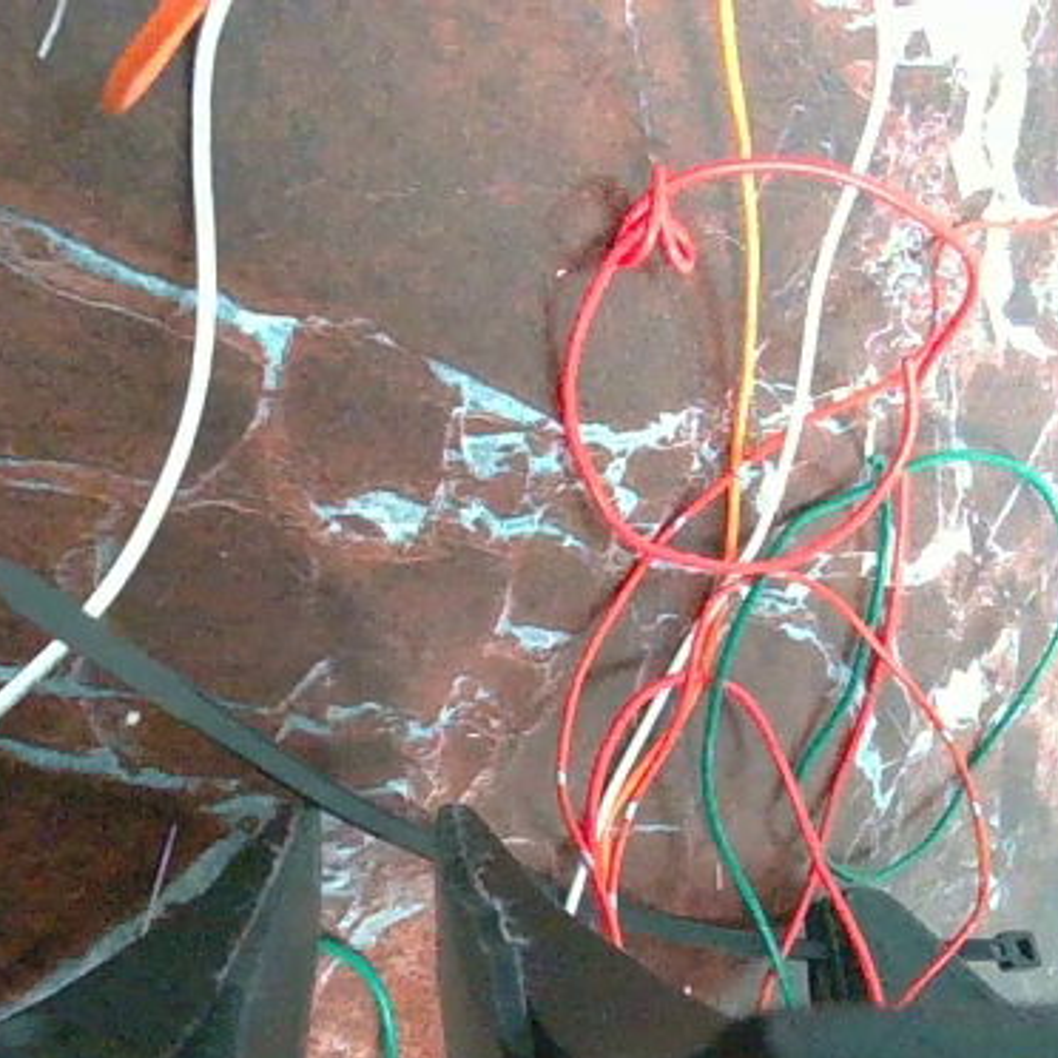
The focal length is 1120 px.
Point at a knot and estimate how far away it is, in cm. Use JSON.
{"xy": [649, 226], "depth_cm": 15.9}
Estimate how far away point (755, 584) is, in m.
0.190
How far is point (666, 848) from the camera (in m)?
0.199
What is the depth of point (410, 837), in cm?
16.0
